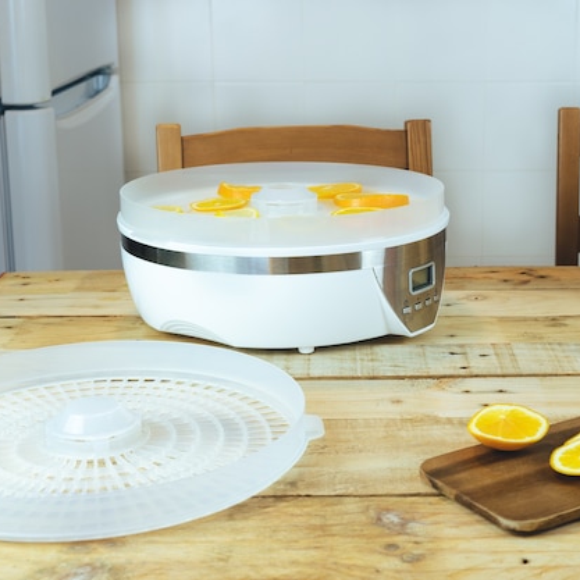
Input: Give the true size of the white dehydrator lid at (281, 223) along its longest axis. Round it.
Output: About 0.3 m.
